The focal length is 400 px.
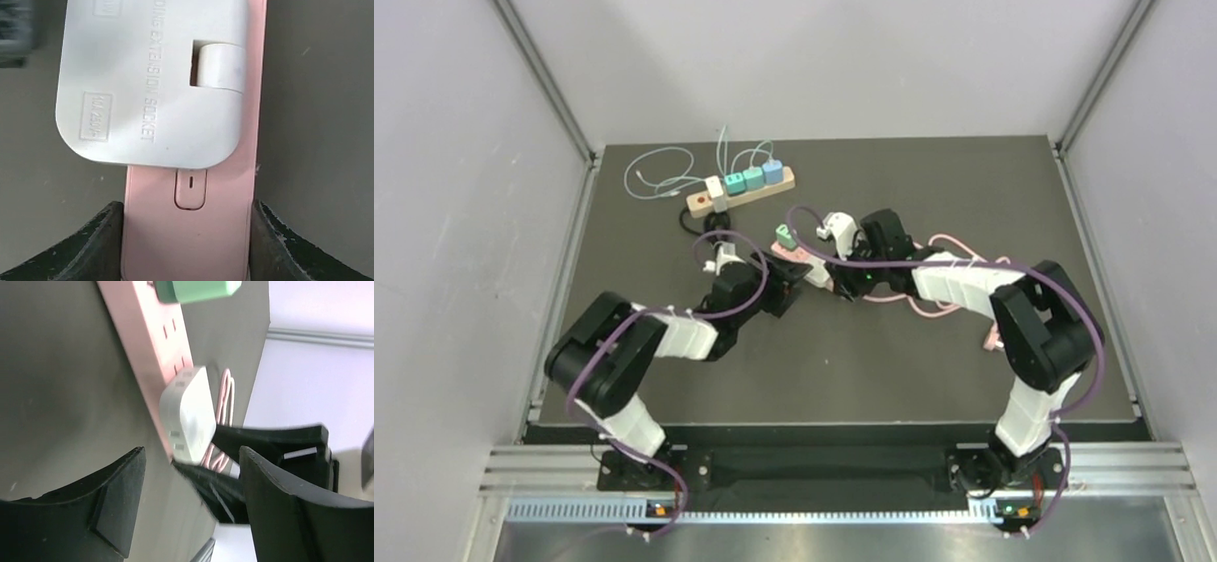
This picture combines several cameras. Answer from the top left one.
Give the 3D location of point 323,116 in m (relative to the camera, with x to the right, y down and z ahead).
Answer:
(0.062, -0.011, 0.180)

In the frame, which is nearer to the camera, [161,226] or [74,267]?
[74,267]

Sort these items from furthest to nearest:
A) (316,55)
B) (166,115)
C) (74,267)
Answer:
1. (316,55)
2. (166,115)
3. (74,267)

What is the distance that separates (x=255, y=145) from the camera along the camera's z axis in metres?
0.134

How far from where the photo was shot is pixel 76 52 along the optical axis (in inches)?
4.73

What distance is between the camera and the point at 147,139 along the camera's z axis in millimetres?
118

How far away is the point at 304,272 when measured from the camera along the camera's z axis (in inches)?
3.30

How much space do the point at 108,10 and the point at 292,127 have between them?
3.87 inches

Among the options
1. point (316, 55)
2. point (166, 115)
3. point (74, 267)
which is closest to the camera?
point (74, 267)

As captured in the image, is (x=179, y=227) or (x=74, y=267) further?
(x=179, y=227)

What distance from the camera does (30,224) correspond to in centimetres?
18.5

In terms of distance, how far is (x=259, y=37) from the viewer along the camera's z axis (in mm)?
136

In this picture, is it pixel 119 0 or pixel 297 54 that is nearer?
pixel 119 0

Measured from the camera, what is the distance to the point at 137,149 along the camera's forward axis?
0.388ft

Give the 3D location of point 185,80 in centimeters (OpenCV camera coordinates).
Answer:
(-0.1, -1.8, 12.0)

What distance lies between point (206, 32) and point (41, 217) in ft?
0.390

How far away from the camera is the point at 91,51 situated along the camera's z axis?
12.0 cm

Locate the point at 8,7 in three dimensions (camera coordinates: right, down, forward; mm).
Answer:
(-40, -29, 90)

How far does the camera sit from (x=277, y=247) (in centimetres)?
10.0

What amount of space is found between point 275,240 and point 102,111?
62 millimetres

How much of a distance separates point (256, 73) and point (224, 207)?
46 millimetres
